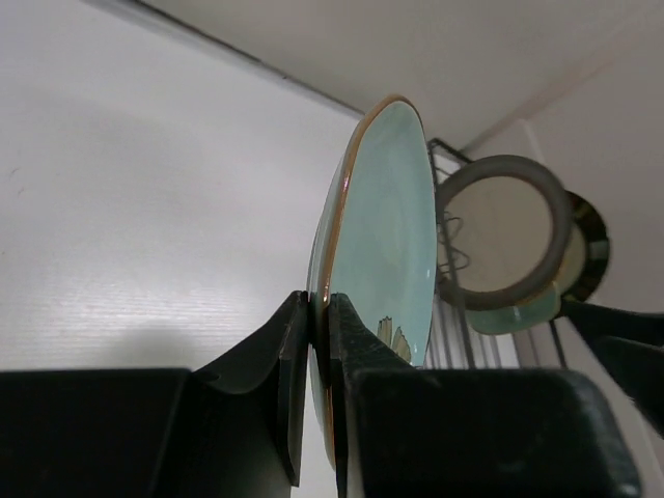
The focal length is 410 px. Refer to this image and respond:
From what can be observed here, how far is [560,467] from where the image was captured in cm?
2.9

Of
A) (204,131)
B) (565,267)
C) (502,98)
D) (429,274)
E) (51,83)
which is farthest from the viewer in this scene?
(502,98)

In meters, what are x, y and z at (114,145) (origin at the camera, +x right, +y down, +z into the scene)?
(-0.204, -0.101, 0.373)

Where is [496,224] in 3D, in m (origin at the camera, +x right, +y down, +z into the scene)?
(0.224, -0.042, 0.561)

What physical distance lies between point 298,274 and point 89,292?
0.21 metres

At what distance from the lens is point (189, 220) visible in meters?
0.40

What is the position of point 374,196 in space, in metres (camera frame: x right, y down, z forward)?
(0.018, -0.027, 0.191)

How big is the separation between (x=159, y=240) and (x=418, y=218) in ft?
0.82

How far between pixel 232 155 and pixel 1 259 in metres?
0.24

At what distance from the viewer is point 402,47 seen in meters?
0.60

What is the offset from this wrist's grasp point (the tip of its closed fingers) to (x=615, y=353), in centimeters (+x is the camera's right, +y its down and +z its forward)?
(19.4, 5.0, 11.9)

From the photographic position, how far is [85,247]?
0.33 metres

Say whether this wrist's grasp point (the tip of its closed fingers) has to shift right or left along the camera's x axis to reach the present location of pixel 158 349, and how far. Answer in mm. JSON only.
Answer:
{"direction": "left", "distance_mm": 141}

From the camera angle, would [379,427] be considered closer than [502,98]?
Yes

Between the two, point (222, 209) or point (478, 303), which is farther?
point (478, 303)

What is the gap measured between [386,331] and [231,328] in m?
0.21

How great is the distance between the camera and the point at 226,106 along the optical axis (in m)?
0.49

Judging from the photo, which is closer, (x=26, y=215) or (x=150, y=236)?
(x=26, y=215)

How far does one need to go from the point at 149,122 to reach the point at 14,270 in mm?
192

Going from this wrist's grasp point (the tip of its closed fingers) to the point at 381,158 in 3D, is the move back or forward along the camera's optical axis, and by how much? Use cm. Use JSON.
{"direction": "forward", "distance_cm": 3.8}

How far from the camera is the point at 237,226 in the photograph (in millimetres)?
432

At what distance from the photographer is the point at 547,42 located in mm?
656

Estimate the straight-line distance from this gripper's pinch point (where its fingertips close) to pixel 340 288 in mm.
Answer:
23

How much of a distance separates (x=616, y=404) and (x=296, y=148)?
0.66 m

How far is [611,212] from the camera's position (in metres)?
0.69

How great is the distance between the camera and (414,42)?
601mm

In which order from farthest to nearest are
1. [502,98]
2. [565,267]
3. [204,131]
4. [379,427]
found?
[502,98] → [565,267] → [204,131] → [379,427]
